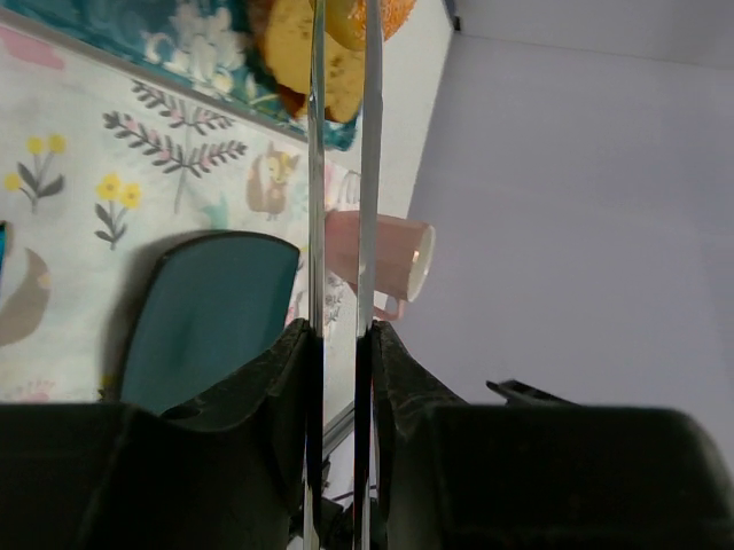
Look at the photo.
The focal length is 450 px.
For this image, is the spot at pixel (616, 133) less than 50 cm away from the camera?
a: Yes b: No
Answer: b: No
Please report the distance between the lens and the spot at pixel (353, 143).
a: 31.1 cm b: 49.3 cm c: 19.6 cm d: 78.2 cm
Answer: b: 49.3 cm
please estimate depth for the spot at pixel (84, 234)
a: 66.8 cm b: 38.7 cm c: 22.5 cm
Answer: c: 22.5 cm
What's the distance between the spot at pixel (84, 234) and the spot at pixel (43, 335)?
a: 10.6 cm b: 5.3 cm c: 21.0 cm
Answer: b: 5.3 cm
